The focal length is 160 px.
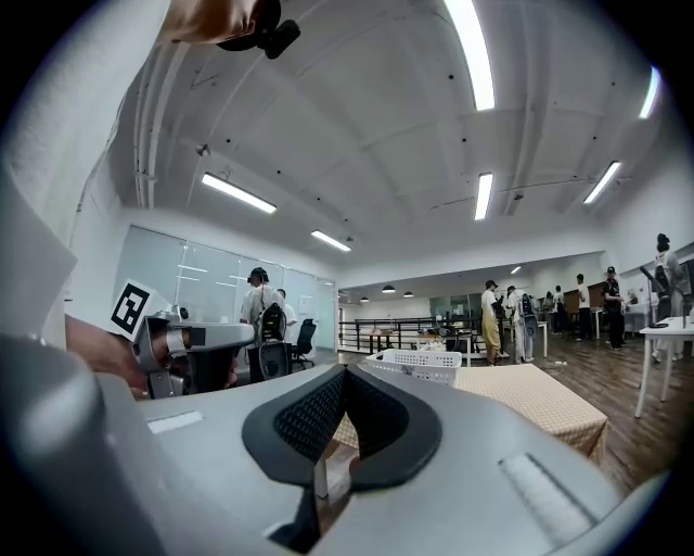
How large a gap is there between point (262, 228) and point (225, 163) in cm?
157.1

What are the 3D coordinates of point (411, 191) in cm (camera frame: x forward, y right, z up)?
(303.0, 131.3, 181.6)

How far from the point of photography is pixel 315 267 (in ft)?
14.84

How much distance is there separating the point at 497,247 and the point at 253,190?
5.31 m

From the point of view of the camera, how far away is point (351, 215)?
12.804 ft

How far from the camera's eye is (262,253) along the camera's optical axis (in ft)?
10.90

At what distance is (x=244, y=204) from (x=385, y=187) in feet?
9.56

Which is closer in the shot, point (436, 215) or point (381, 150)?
point (381, 150)

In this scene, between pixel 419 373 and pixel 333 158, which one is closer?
pixel 419 373

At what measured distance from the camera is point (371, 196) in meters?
3.22

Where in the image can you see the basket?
(418, 365)

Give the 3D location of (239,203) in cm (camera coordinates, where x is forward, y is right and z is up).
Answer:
(283.9, -223.4, 156.3)

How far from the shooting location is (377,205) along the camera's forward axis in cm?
352.4

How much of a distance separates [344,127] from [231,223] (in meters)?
2.71

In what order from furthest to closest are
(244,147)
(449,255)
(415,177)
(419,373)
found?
1. (449,255)
2. (415,177)
3. (244,147)
4. (419,373)

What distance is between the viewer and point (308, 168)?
98.79 inches

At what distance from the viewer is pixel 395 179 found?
9.050ft

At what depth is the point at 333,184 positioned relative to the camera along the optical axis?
9.475 ft
